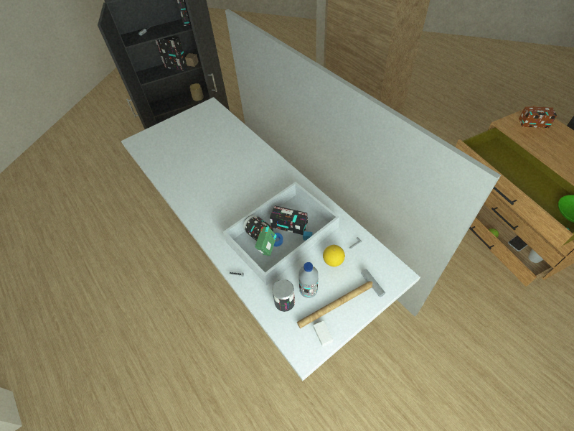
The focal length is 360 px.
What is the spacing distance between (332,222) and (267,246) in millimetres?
273

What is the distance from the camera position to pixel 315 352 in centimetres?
120.0

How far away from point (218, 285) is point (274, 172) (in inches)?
30.69

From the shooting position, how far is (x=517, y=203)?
167.8cm

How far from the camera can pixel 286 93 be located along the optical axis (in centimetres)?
176.5

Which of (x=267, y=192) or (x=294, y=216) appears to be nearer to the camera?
(x=294, y=216)

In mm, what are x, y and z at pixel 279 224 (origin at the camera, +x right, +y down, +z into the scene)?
(-30, 36, 1472)

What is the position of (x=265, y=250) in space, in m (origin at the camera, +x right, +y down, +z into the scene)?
(-0.079, 0.129, 1.354)

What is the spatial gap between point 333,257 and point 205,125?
1.060 meters

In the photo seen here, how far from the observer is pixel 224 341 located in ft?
6.174

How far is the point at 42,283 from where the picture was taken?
214.3 centimetres

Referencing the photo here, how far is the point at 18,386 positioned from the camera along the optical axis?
1800mm

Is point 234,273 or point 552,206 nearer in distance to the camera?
point 234,273

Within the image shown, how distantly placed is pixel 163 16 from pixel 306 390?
7.752 ft

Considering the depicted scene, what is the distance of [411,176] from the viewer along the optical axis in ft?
4.468

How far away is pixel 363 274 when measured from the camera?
1340mm

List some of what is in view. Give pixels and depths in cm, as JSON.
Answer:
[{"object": "bottle", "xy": [308, 280], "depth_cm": 121.6}, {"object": "can", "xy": [283, 295], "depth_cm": 120.8}, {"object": "box", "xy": [323, 333], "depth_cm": 121.2}]

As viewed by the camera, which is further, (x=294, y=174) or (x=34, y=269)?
(x=34, y=269)
